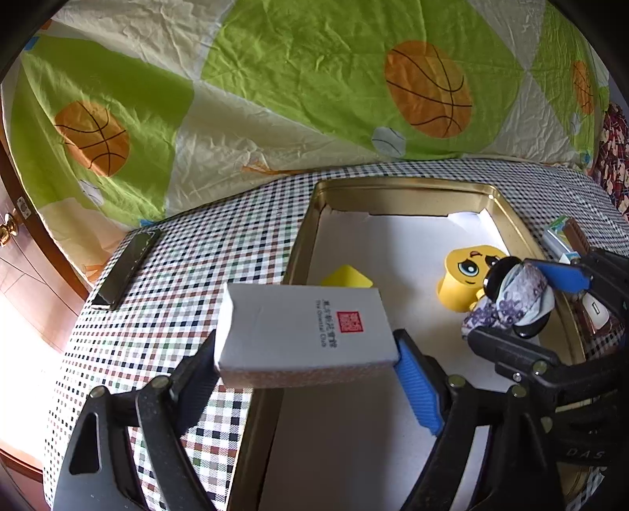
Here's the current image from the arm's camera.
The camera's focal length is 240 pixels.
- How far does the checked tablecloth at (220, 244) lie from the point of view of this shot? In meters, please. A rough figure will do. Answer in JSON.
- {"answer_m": 0.28}
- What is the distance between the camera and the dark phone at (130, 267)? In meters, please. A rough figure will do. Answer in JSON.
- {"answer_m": 0.28}
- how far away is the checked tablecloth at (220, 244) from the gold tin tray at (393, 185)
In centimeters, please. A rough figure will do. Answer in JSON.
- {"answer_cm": 21}
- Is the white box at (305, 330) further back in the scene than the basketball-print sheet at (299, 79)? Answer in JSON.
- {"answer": false}
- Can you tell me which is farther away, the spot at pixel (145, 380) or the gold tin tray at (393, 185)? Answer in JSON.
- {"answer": "gold tin tray at (393, 185)"}
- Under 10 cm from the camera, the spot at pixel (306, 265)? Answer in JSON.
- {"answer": false}
